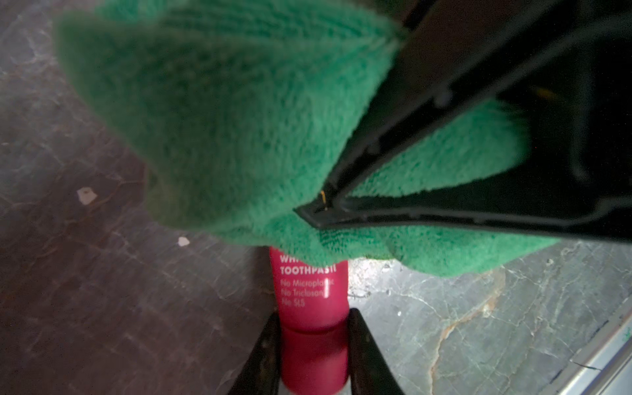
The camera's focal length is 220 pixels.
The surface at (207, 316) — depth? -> Roughly 3.9 inches
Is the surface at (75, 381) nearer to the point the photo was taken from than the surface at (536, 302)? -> Yes
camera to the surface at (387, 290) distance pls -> Roughly 4.5 inches
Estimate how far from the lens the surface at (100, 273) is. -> Roughly 3.7 inches
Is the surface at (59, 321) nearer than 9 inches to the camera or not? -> Yes
